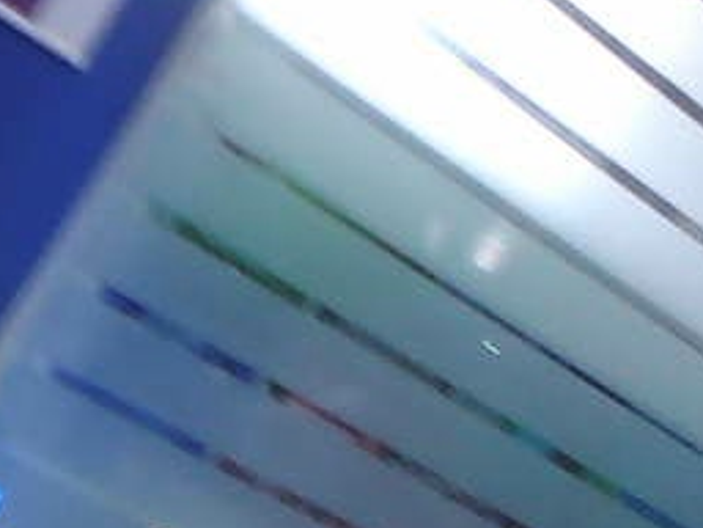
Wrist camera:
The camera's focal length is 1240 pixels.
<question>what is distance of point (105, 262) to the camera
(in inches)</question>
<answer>Depth: 29.9 in.</answer>
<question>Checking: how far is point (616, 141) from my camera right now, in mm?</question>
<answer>847 mm, roughly.</answer>
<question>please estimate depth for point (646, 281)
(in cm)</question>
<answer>Maybe 88.2 cm.</answer>
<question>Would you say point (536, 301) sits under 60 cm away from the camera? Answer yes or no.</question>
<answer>no</answer>
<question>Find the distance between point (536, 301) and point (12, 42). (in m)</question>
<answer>That's roughly 0.395 m.</answer>
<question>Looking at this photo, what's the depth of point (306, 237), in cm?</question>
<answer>Maybe 79.8 cm.</answer>
